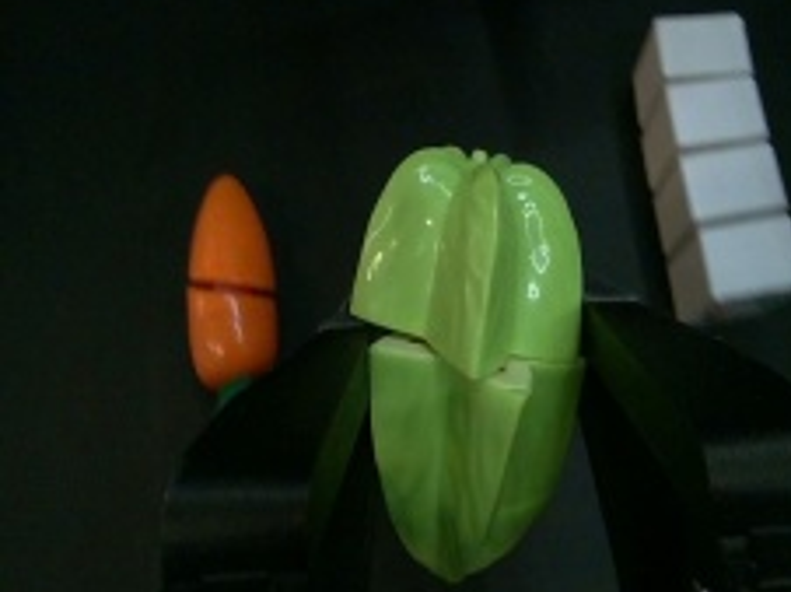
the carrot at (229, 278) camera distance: 21.4 centimetres
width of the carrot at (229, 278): 3.3 centimetres
